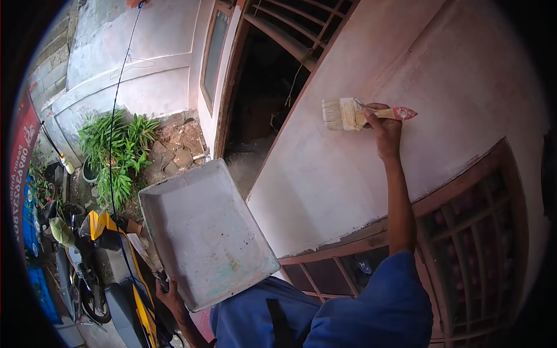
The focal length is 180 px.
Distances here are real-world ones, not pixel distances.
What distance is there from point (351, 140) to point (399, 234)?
0.306 meters

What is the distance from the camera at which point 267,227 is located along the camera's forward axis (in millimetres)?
1218

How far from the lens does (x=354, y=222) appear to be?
1.914 ft

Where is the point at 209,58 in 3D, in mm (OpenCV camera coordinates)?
(-787, -1238, 1476)

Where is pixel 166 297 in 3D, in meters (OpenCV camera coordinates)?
(-0.274, 0.288, 0.274)

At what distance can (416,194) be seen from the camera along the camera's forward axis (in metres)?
0.370

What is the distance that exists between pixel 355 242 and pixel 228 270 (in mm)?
469

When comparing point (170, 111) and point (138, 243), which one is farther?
point (170, 111)

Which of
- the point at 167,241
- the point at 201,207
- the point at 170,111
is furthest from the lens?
the point at 170,111

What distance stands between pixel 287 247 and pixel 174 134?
2.130 meters

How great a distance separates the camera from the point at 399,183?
0.307 metres

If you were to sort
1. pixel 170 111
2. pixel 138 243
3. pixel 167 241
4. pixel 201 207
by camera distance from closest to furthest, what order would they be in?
pixel 138 243, pixel 167 241, pixel 201 207, pixel 170 111

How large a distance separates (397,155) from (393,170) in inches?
1.21

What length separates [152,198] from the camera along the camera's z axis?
424 millimetres

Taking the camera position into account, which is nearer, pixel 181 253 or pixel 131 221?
pixel 181 253

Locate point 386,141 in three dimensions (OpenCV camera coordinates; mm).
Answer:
(197, -64, 298)

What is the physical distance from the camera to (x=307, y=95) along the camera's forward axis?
0.588 m

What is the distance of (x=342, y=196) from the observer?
0.601 meters

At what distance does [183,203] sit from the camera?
453 mm

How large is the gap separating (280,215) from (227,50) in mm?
1188

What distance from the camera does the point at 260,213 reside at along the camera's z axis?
1256 millimetres

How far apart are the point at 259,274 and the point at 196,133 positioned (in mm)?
2366
